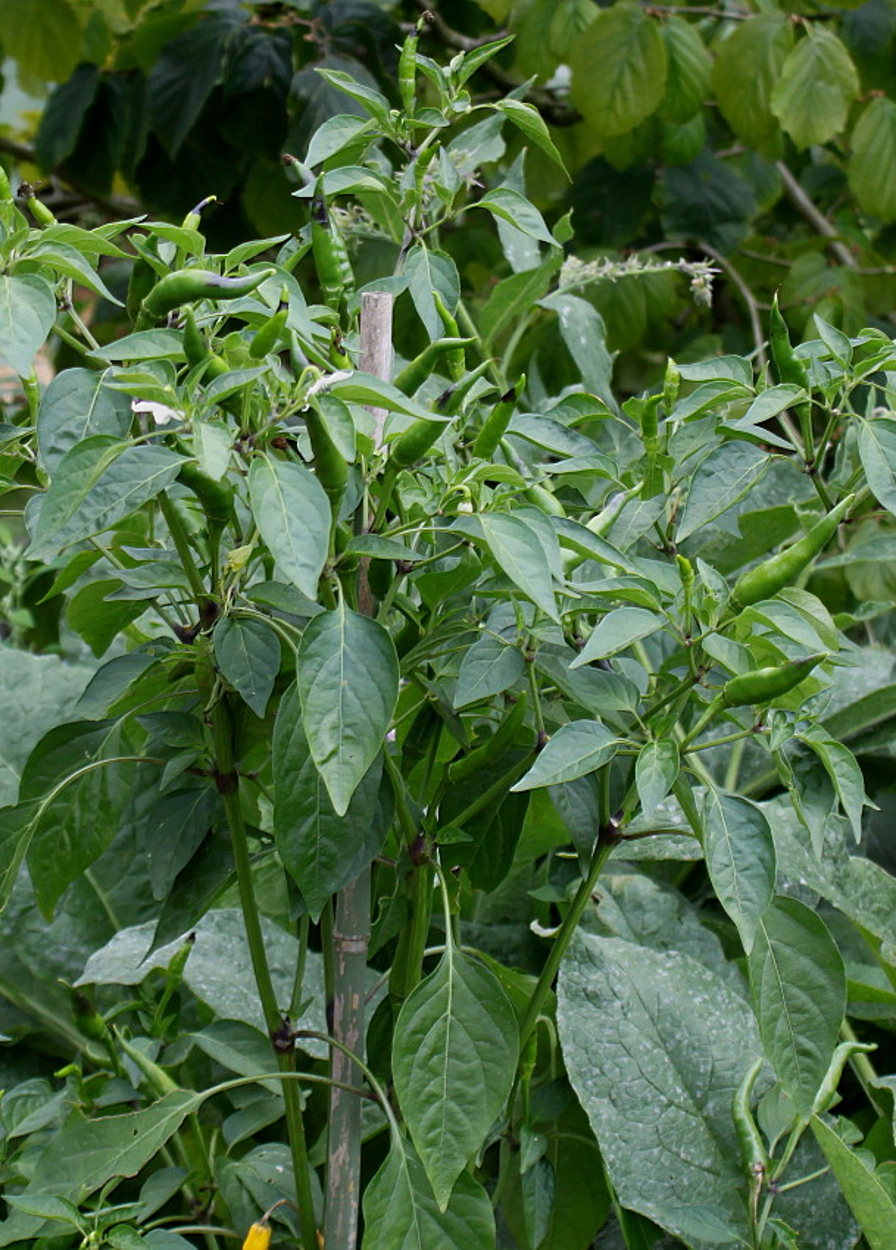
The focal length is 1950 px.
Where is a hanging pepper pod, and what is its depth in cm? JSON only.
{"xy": [325, 249], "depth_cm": 74.9}
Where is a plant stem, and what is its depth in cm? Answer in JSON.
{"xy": [567, 931], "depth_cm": 79.0}
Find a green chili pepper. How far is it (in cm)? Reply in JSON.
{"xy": [196, 291], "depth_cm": 65.6}
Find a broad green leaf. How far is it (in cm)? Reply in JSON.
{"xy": [658, 1074], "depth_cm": 90.3}
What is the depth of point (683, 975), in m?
0.954
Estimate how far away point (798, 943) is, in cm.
73.5
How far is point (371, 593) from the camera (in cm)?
75.5
